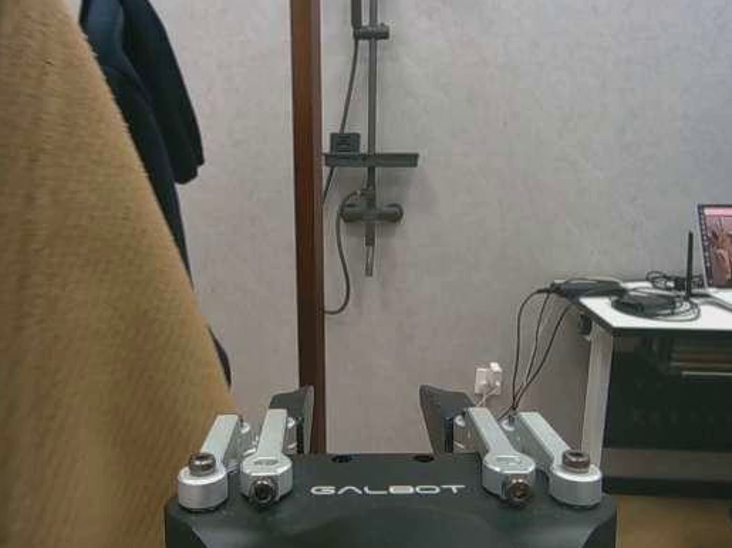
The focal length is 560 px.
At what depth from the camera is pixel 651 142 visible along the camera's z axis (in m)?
1.710

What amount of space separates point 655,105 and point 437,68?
25.79 inches

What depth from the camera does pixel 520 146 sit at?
1.731 m

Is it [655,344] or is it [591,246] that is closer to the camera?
[655,344]

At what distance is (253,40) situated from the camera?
1.709 meters

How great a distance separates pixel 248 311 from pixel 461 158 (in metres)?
0.853

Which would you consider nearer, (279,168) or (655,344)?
(655,344)

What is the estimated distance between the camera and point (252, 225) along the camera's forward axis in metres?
1.817

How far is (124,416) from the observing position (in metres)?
0.224

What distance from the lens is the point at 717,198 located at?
1733 millimetres

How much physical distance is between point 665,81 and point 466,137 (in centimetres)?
59.2

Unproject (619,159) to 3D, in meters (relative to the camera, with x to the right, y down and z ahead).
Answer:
(0.764, -0.347, 1.724)

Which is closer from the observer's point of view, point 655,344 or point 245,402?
point 655,344

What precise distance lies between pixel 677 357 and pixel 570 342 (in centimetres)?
49.6

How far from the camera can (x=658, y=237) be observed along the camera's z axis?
1.764m

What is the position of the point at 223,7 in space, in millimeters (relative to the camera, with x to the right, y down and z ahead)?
(-436, -818, 1695)

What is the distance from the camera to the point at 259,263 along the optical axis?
6.033 feet

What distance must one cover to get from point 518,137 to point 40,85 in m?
1.668

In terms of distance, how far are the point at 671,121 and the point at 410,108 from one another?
0.775 metres

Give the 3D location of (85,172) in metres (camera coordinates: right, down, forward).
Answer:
(-0.109, -0.040, 0.212)

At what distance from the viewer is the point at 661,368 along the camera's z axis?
54.17 inches
